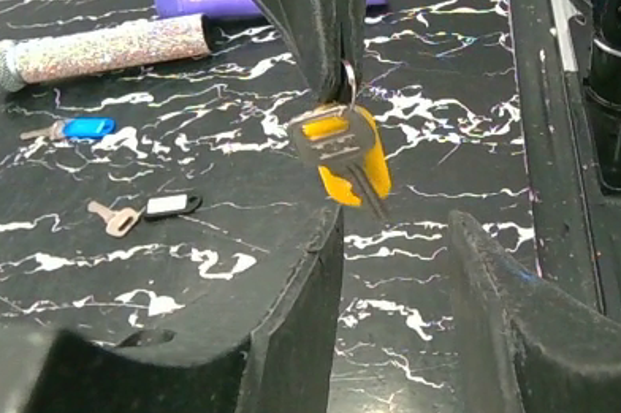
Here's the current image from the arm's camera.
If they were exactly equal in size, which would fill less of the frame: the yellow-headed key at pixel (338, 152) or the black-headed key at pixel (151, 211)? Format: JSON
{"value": "the black-headed key"}
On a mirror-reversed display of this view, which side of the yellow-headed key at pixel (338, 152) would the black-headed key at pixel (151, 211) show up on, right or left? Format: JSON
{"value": "right"}
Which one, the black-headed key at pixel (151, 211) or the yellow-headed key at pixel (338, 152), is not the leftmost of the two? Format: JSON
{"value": "the yellow-headed key"}
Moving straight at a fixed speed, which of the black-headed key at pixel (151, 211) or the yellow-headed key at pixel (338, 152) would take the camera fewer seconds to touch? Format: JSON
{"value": "the yellow-headed key"}
